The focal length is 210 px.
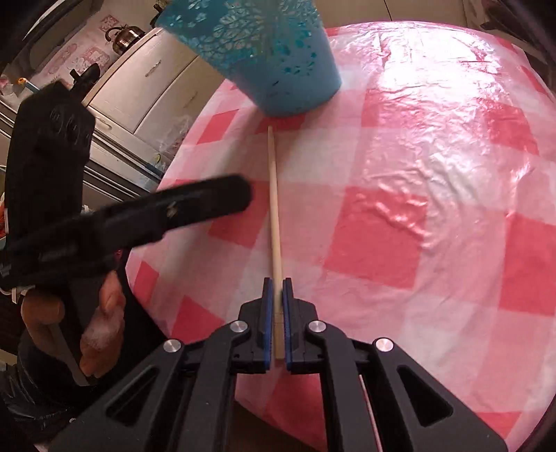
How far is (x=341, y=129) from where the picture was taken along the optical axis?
154mm

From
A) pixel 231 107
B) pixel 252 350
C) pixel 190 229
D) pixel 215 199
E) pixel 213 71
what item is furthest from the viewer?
pixel 213 71

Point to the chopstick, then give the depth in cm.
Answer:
(275, 208), 15.5 cm

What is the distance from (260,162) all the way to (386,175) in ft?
0.36

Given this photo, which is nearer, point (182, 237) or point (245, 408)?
point (245, 408)

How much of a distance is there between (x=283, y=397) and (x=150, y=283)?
18.9 cm

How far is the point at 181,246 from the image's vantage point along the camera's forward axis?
7.92 inches

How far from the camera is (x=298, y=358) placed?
0.06 m

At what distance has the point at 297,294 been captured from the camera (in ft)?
0.41

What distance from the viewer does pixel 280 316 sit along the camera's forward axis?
0.12m

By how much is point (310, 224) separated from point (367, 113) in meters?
0.11

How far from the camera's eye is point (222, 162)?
0.713 feet

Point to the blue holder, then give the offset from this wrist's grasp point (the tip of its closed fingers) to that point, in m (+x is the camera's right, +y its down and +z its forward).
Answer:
(278, 70), offset (-0.001, -0.170, 0.009)

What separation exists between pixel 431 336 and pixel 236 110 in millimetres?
309

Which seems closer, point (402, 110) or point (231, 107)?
point (402, 110)

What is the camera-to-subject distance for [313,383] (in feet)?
0.32

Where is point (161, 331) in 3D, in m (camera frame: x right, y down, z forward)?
(-0.123, 0.104, 0.183)

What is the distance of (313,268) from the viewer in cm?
12.7

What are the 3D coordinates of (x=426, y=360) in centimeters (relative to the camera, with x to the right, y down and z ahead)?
(7.5, 6.4, 7.4)
